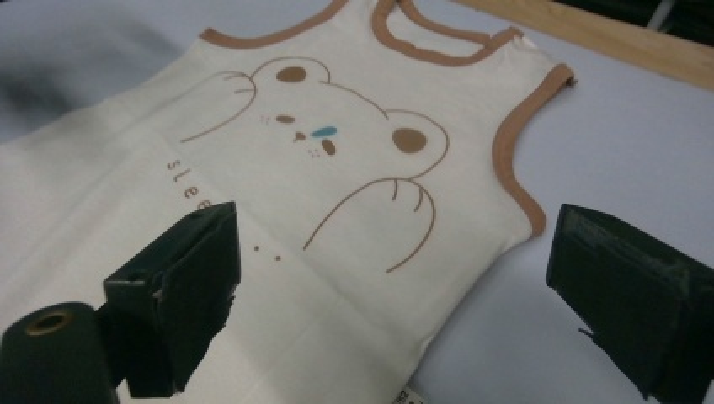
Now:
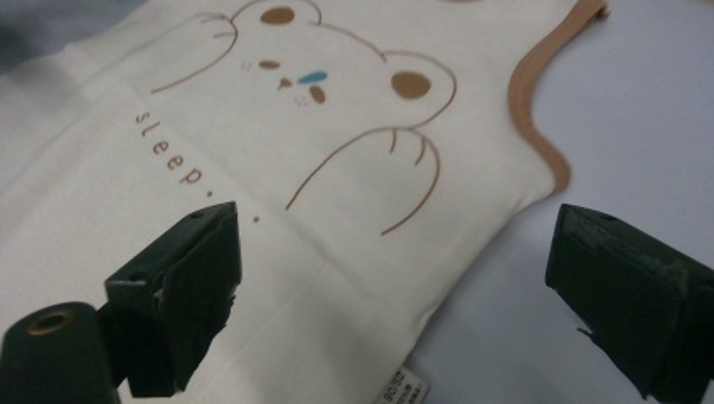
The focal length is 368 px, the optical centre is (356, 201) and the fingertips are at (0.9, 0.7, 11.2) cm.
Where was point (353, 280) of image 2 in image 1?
[363, 312]
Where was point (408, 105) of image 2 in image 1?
[407, 158]
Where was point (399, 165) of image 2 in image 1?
[401, 212]
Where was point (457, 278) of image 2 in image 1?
[451, 311]
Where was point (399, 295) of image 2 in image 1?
[403, 325]
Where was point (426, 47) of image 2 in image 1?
[423, 107]
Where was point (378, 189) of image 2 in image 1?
[382, 232]
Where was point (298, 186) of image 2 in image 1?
[314, 228]
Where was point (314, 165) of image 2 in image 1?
[327, 211]
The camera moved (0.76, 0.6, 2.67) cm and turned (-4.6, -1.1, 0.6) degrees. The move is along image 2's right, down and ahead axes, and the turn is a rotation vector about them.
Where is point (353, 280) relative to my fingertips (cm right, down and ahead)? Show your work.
Match in image 1: (363, 312)
Lens distortion: small
Corrected for the turn = (363, 312) rotated by (4.6, 1.1, -0.6) degrees = (371, 280)
Shift in x = 371 - 353 = 18 px
Pixels from centre = 371 - 356 = 15 px
Depth = (focal length * move right - pixels from centre * move ahead) / shift = (368 * 0.76 - 15 * 2.67) / 18 = (279.68 - 40.05) / 18 = 239.63 / 18 = 13.3 cm
Right of the camera = (x - centre x) * depth / focal length = (353 - 356) * 13.3 / 368 = -0.1 cm
Down from the camera = (y - centre y) * depth / focal length = (280 - 201) * 13.3 / 368 = 2.9 cm
Offset = (right, down, depth) - fingertips = (-0.1, 2.9, 13.3) - (0.9, 0.7, 11.2) = (-1.0, 2.2, 2.1) cm
Between the fingers? no
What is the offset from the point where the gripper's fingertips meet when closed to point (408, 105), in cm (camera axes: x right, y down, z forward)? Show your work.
Match in image 1: (407, 158)
Lens distortion: small
Corrected for the turn = (407, 158) rotated by (4.6, 1.1, -0.6) degrees = (414, 127)
Shift in y = 127 - 105 = 22 px
Pixels from centre = 127 - 201 = -74 px
Depth = (focal length * move down - pixels from centre * move ahead) / shift = (368 * 0.6 - (-74) * 2.67) / 22 = (220.8 - (-197.58)) / 22 = 418.38 / 22 = 19.0 cm
Right of the camera = (x - centre x) * depth / focal length = (408 - 356) * 19.0 / 368 = 2.7 cm
Down from the camera = (y - centre y) * depth / focal length = (105 - 201) * 19.0 / 368 = -5.0 cm
Offset = (right, down, depth) - fingertips = (2.7, -5.0, 19.0) - (0.9, 0.7, 11.2) = (1.8, -5.7, 7.8) cm
Between the fingers? no
